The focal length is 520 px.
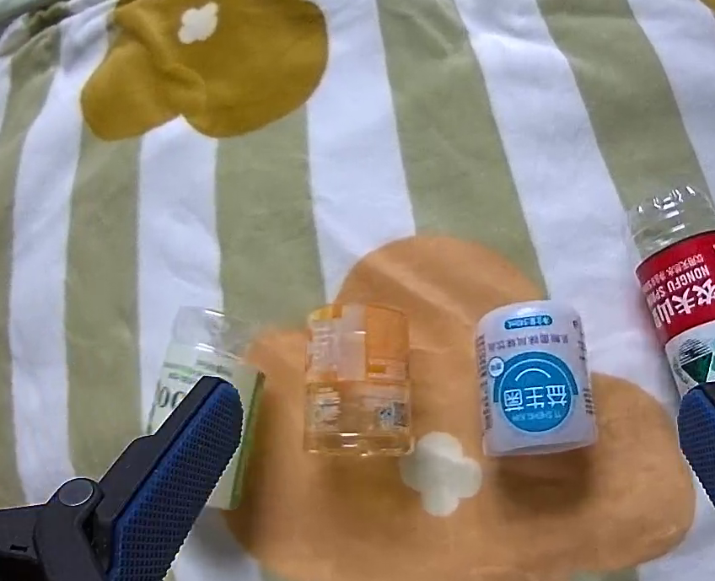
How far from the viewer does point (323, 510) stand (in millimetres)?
290

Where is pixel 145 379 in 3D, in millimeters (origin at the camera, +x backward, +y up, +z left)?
(-336, -61, 148)

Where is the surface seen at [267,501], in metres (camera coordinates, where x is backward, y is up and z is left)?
(-0.298, -0.127, 0.059)

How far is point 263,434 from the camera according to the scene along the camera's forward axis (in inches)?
12.27

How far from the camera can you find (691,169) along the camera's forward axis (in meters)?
0.31

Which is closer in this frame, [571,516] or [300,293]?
[571,516]

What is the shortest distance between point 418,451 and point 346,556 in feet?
0.26

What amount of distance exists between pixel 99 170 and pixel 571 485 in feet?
1.37

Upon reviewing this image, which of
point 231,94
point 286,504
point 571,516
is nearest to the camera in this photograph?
point 571,516

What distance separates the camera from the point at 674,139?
314 mm

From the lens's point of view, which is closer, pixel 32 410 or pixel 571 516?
pixel 571 516

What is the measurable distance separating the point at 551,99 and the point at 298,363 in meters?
0.26

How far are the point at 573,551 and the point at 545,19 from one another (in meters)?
0.39

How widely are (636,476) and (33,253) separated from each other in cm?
47.0

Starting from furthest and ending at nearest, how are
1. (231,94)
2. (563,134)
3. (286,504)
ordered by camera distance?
(231,94) → (563,134) → (286,504)

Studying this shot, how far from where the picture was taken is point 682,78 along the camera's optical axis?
320 mm

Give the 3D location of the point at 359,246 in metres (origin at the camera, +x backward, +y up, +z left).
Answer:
(-0.340, 0.029, -0.001)

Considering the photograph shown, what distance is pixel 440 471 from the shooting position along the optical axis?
0.935ft

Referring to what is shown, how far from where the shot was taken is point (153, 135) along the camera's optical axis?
1.301ft

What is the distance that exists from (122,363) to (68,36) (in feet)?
1.18

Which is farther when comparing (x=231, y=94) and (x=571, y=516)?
(x=231, y=94)

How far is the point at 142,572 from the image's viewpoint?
0.08 metres

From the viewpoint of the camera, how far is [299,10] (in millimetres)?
403
